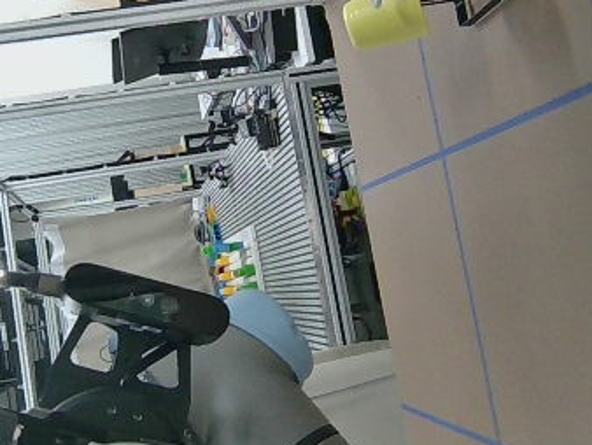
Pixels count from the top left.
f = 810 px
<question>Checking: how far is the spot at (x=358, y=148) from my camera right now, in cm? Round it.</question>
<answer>Roughly 151 cm.</answer>
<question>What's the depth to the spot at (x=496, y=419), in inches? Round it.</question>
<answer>That's 45 in.</answer>
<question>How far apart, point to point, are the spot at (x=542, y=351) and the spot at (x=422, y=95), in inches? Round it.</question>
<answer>16 in</answer>
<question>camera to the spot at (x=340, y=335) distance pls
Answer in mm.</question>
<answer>The depth is 2139 mm.</answer>
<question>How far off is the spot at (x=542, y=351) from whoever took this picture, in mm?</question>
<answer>It's roughly 985 mm from the lens.</answer>
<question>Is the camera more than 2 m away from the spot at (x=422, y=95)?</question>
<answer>No</answer>
